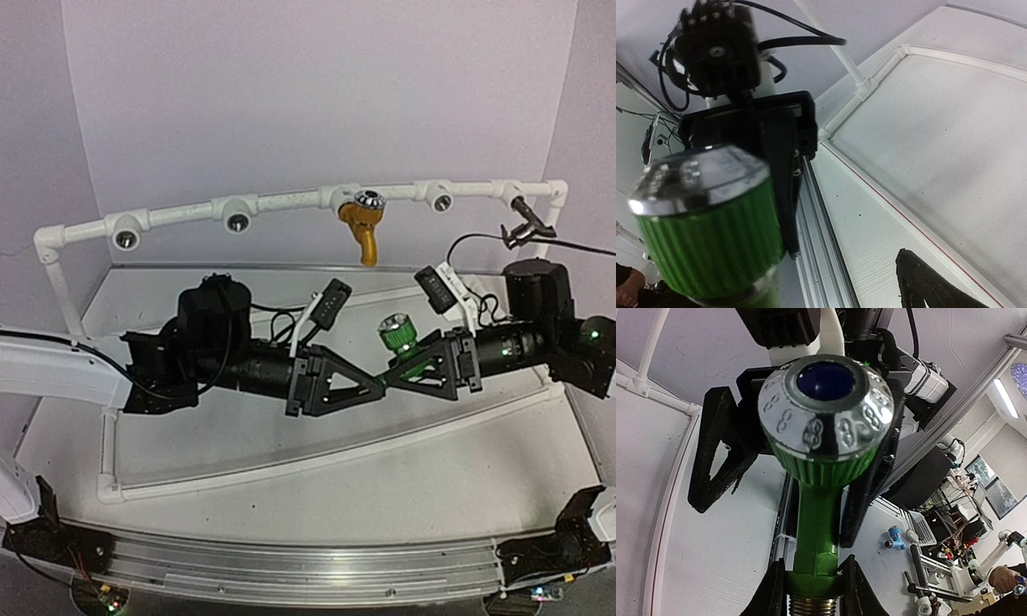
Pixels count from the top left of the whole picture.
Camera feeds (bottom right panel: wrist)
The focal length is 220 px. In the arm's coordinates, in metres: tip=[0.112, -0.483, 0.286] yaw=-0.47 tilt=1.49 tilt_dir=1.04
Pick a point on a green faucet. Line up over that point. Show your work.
Green faucet: pixel (820, 481)
Spot straight below the gripper: (816, 568)
Gap right in the image ≈ -0.026 m
Gap up in the image ≈ 0.011 m
Image right, in the arm's axes = (cos(yaw), sin(yaw)) = (cos(-0.47), sin(-0.47)) = (0.892, -0.453)
Image up, in the arm's axes = (-sin(yaw), cos(yaw)) = (0.453, 0.892)
Move = gap right × image right + gap up × image up = -0.026 × (0.892, -0.453) + 0.011 × (0.453, 0.892) = (-0.018, 0.022) m
Target = tip + move = (0.112, -0.483) + (-0.018, 0.022) = (0.094, -0.461) m
Distance to move = √((-0.018)² + 0.022²) = 0.028 m
Lined up before the move (within 0.02 m)? 0.028 ≥ 0.02, so no
